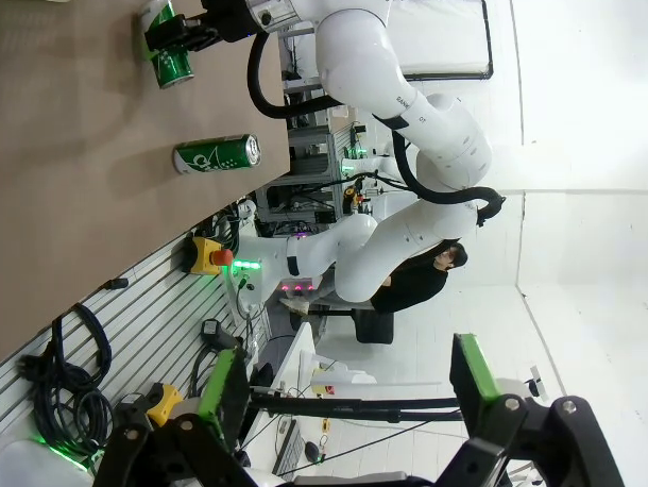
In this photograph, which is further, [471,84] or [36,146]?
[471,84]

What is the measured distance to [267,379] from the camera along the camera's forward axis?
1159 millimetres

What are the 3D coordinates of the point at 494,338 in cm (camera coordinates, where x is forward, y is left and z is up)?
(355.3, -172.7, -96.2)

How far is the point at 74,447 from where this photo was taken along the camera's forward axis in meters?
0.412

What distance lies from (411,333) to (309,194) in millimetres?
1914

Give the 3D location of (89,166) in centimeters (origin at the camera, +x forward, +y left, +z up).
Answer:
(39.7, 28.2, 9.3)

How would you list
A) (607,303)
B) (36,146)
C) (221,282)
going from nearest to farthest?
1. (36,146)
2. (221,282)
3. (607,303)

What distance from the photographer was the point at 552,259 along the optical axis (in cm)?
416.0

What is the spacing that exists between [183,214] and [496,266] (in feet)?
14.706

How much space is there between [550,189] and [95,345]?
4.572 meters

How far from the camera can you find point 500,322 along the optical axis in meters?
3.776

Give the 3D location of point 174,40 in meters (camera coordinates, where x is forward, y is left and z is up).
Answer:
(0.409, 0.187, 0.253)

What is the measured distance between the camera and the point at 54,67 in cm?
32.2

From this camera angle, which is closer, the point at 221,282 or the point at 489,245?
the point at 221,282

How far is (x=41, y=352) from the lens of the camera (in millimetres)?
432

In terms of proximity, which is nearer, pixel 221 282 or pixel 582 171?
pixel 221 282

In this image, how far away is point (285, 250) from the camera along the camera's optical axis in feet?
3.297

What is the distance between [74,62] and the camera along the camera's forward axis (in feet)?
1.151

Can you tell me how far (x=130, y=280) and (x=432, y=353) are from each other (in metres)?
3.397

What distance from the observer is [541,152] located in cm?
378.7

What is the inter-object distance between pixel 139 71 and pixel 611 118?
15.665 ft

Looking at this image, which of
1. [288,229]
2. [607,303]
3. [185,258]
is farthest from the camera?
[607,303]

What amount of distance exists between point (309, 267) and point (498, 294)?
3975mm
